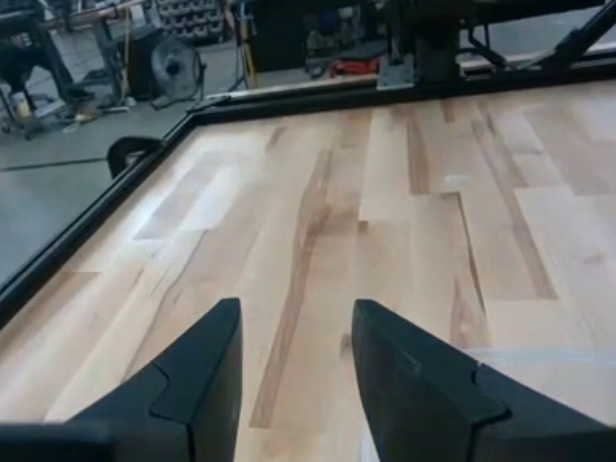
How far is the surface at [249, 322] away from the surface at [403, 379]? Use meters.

About 0.261 m.

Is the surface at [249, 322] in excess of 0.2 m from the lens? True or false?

True.

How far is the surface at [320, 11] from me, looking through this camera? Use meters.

About 1.026 m.

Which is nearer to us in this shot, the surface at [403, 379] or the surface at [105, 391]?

The surface at [403, 379].

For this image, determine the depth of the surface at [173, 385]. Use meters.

About 0.066 m.

